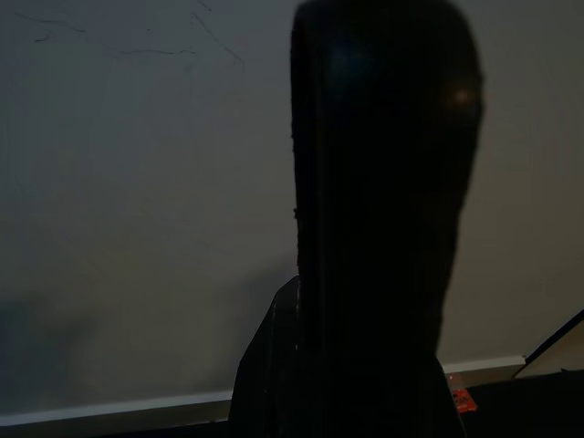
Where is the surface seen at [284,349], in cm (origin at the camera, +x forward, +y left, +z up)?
(7.4, 0.2, -2.6)

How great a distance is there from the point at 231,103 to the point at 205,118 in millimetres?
26

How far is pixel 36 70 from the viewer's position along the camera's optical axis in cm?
27.3

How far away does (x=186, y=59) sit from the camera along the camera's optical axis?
289 mm

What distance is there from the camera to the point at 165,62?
287mm

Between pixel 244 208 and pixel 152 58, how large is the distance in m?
0.167

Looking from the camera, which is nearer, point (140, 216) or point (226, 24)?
point (226, 24)

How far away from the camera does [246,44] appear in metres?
0.290

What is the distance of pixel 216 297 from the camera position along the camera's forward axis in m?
0.478

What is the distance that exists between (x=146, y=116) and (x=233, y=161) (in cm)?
8.5

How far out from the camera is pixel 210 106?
0.317 metres

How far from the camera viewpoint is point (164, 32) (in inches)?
10.77

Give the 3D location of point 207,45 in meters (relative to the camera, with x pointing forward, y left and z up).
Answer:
(0.285, 0.068, 0.133)

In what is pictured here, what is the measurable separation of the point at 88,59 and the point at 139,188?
0.120 m

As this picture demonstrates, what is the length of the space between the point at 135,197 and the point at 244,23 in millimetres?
191

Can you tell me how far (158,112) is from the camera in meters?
0.312

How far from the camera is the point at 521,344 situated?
780 millimetres

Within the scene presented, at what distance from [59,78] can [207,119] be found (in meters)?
0.113

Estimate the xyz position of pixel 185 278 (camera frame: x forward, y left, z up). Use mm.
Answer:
(445, 132, -73)

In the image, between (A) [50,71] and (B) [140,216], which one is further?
(B) [140,216]

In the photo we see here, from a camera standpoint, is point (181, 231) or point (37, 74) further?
point (181, 231)
